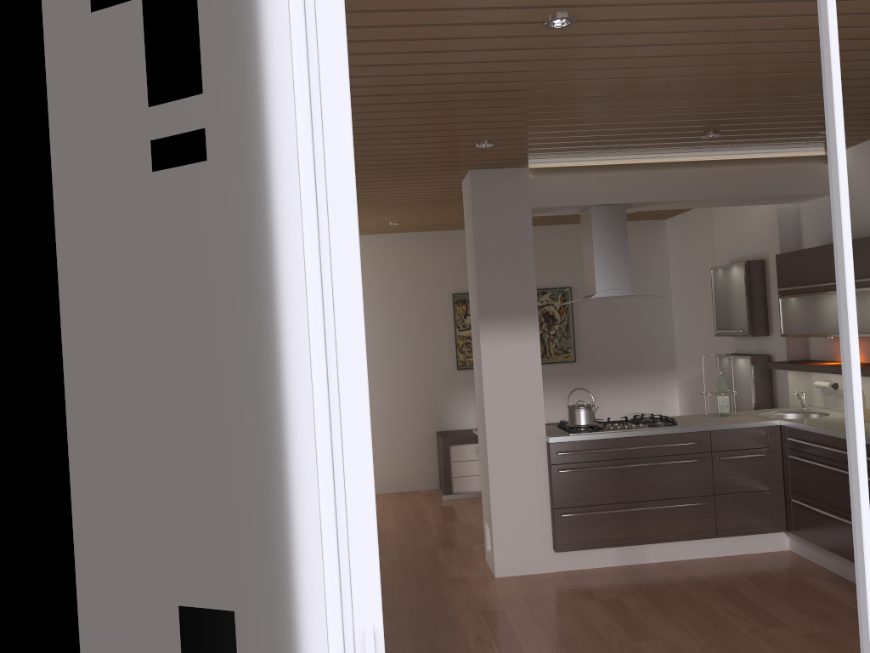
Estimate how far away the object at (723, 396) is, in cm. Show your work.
Edges: (721, 372), (723, 415)
Real size ≈ 31.4 cm
Apparent size = √((723 - 721)² + (415 - 372)²) = 43 px
Focal length ≈ 750 px
Distance from the camera = focal length · real size / apparent size = 750 · 31.4 / 43 = 547.7 cm
